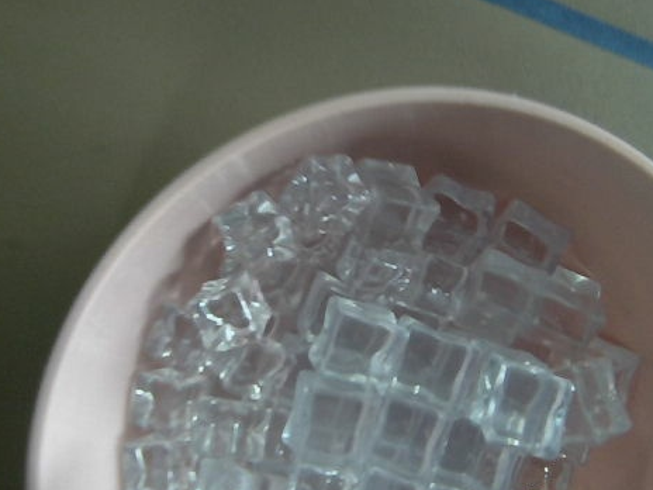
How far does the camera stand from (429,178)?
0.219m

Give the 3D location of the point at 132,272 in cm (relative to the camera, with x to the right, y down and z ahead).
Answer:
(-5.1, 0.7, 17.1)

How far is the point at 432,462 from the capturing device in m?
0.209

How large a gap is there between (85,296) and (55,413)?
1.21 inches

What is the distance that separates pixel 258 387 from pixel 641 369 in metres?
0.130

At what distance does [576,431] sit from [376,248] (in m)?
0.085

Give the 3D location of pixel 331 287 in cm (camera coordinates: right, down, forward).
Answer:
(0.2, 1.4, 21.1)

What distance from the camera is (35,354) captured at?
248 millimetres

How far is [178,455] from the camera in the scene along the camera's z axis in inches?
8.25

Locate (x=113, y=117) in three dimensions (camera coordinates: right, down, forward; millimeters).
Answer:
(-81, -48, 245)

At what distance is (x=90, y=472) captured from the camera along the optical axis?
0.191 meters

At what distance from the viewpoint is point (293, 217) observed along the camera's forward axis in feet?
0.669

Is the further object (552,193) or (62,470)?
(552,193)

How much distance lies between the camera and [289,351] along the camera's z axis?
21.0cm

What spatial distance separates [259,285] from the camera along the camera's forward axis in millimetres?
208

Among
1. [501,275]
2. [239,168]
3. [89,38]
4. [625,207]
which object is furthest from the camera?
[89,38]

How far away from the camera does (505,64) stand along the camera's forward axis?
26.1 cm

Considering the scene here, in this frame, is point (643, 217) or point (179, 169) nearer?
point (643, 217)

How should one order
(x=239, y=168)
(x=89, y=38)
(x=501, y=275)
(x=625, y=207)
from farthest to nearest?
1. (x=89, y=38)
2. (x=501, y=275)
3. (x=625, y=207)
4. (x=239, y=168)

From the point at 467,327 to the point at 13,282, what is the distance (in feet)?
0.552

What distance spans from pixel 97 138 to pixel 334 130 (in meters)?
0.114

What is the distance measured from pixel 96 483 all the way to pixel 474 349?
0.123m

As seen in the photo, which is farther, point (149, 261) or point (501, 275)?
point (501, 275)
